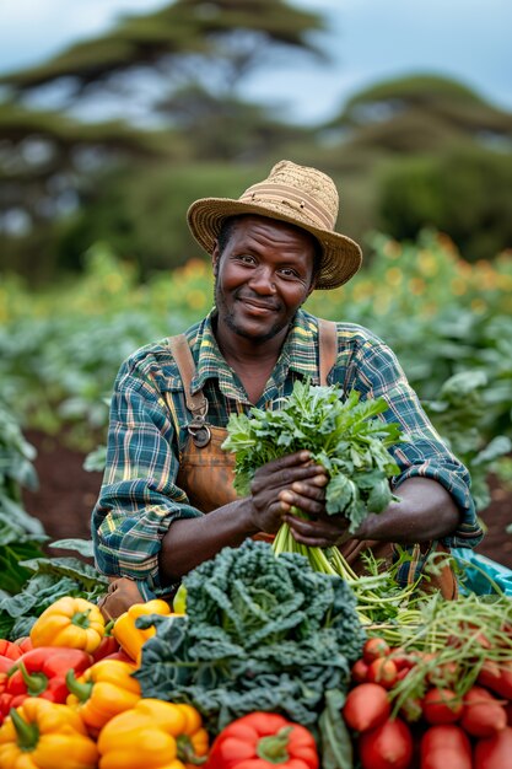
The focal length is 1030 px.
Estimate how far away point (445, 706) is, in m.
2.201
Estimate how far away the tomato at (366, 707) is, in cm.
218.2
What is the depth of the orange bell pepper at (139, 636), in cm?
256.1
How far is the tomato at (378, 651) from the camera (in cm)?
229.7
